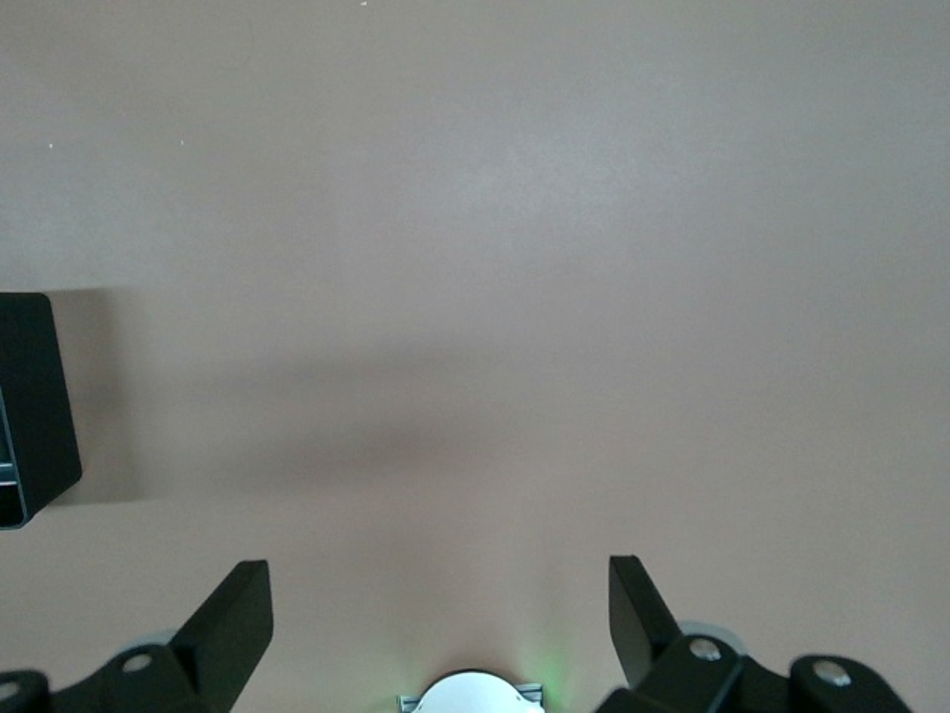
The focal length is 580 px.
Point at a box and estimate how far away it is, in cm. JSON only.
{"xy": [33, 403], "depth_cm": 58.0}
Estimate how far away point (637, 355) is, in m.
0.66
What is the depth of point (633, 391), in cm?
66.9
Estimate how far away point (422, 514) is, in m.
0.69
